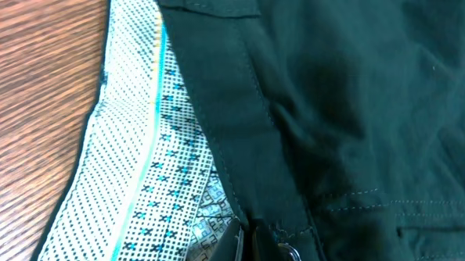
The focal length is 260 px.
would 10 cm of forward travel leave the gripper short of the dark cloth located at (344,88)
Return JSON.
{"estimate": false}
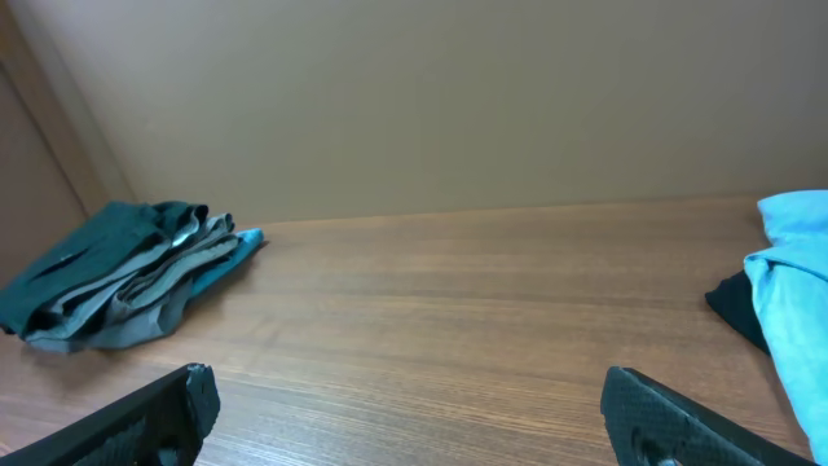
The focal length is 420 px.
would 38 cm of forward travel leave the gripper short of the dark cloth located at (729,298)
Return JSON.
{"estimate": false}
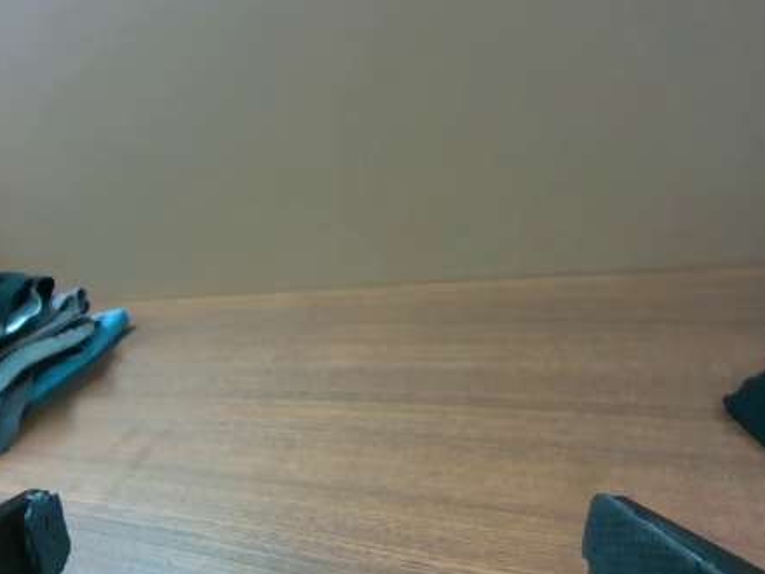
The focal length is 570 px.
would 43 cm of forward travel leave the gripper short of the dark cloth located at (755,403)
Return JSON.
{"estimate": false}
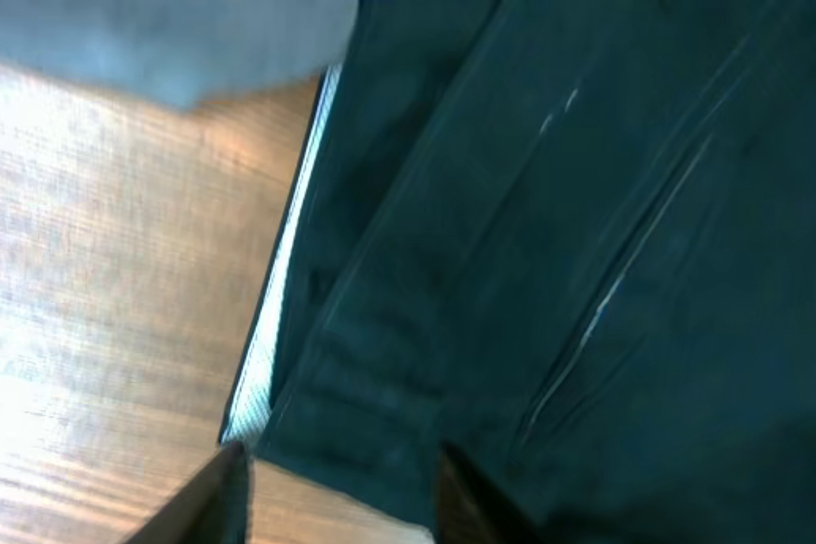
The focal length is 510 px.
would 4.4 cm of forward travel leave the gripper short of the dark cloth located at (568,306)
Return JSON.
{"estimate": true}
